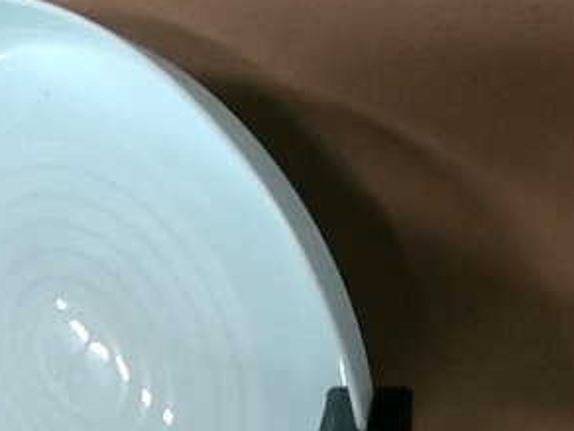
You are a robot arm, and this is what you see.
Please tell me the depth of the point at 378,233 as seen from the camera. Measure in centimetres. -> 18.9
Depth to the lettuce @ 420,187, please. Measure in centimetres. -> No lettuce visible
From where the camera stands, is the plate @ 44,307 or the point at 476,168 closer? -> point at 476,168
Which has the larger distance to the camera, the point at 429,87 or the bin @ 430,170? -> Not in frame
